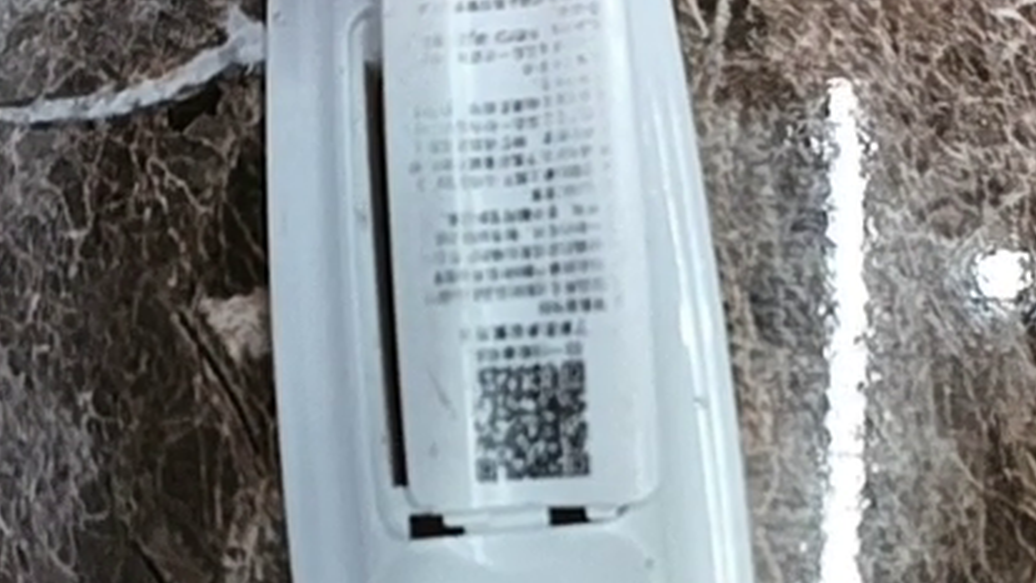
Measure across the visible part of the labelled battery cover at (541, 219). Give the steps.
Physical span ≈ 2.3 cm
Edge pixels: (392, 228), (642, 213)
Span in pixels = √((642 - 392)² + (228 - 213)²) = 250 px
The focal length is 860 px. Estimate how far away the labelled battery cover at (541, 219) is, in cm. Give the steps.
Depth = focal length × physical span / span in pixels = 860 × 2.3 / 250 = 7.9 cm
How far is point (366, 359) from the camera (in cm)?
8.4
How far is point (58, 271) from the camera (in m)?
0.11
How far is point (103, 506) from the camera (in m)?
0.10
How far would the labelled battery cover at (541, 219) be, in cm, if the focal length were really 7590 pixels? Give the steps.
Depth = focal length × physical span / span in pixels = 7590 × 2.3 / 250 = 69.8 cm
